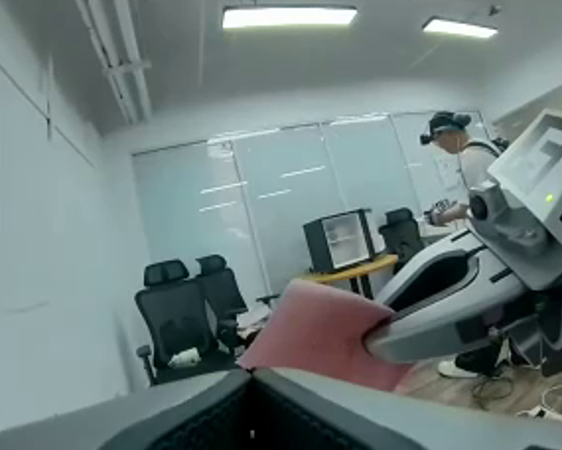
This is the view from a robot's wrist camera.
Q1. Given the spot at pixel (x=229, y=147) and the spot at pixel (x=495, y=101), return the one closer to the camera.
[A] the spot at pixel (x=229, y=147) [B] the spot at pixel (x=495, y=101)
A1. A

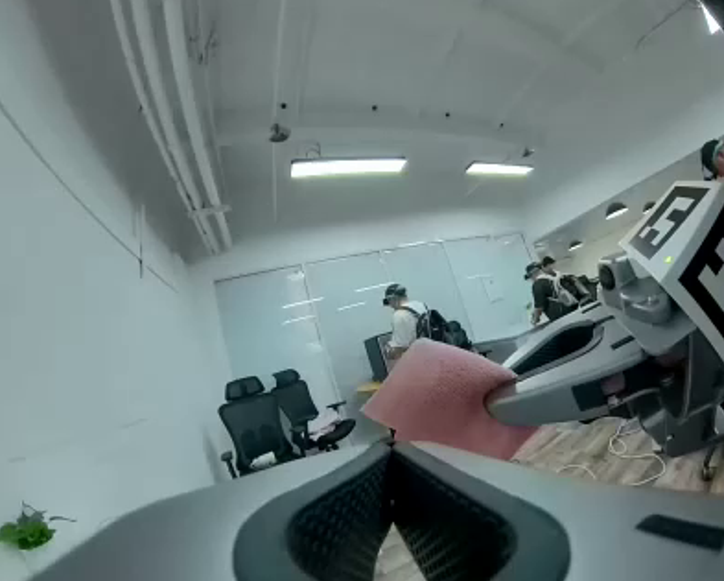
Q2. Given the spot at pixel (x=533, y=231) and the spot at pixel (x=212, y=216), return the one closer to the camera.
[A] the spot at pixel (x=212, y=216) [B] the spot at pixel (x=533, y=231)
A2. A

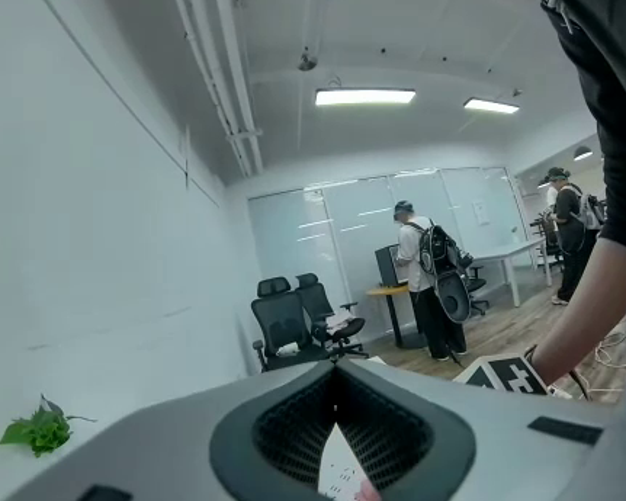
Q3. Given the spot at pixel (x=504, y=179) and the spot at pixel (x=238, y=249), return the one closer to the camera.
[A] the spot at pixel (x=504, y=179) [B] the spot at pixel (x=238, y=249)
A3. B

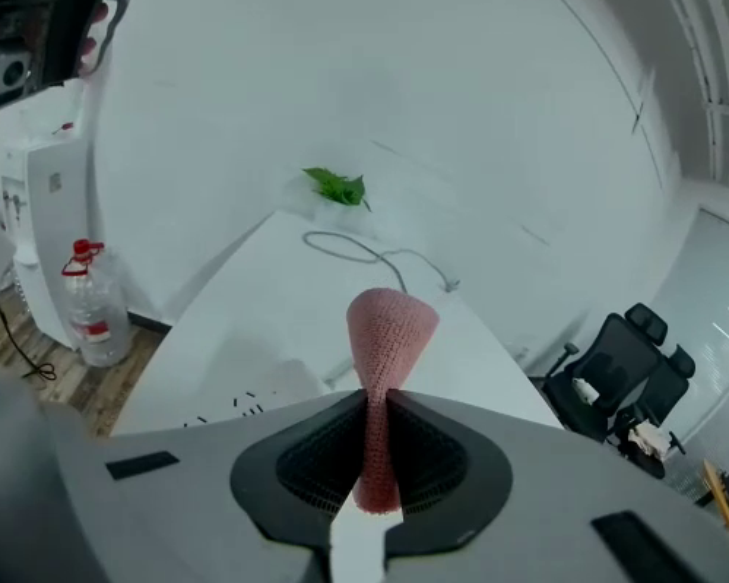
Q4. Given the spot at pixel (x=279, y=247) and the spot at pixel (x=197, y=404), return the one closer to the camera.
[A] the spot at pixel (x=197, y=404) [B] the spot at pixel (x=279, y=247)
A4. A

